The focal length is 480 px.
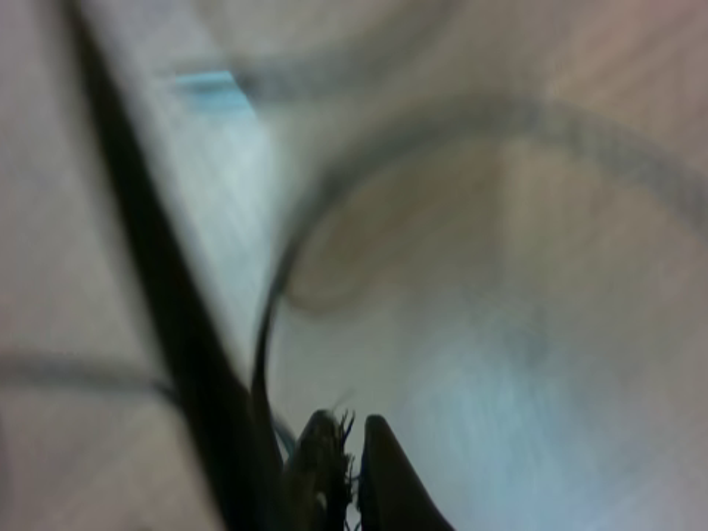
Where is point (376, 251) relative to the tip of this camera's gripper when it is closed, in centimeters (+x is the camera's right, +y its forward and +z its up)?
(0.8, 9.6, 4.0)

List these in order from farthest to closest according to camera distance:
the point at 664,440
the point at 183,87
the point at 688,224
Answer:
the point at 664,440
the point at 688,224
the point at 183,87

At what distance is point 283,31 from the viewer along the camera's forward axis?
0.562 ft

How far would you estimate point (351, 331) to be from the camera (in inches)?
7.79

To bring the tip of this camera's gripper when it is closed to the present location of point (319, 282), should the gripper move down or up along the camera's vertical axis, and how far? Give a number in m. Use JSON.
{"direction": "up", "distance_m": 0.028}

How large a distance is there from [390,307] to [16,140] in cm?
15.3

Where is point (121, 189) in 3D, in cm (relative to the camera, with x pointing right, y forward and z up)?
(-8.7, 18.1, 2.9)

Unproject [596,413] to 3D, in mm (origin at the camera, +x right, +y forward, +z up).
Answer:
(109, 213, -67)

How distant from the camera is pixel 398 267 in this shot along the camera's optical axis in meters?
0.193

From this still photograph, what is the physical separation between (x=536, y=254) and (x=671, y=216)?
0.193 feet

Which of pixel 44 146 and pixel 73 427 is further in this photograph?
pixel 73 427

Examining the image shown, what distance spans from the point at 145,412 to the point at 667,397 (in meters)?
0.229

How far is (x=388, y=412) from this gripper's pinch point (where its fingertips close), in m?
0.116

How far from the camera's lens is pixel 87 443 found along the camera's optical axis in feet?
0.666

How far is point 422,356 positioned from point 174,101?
139mm

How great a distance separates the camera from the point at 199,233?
0.609ft

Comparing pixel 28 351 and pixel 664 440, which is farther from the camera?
pixel 664 440

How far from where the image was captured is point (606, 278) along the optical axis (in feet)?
0.651

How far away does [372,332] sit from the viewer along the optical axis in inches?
7.81

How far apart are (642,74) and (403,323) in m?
0.134

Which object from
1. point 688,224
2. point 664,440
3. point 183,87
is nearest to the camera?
point 183,87

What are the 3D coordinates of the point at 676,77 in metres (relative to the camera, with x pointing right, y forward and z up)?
(0.125, 0.182, 0.073)

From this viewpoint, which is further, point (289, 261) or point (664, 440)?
point (664, 440)

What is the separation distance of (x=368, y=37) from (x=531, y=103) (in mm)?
67

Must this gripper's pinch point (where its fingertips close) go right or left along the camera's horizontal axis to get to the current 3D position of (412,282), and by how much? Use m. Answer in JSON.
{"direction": "right", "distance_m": 0.023}

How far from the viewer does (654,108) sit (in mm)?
184

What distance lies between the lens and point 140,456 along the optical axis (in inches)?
8.09
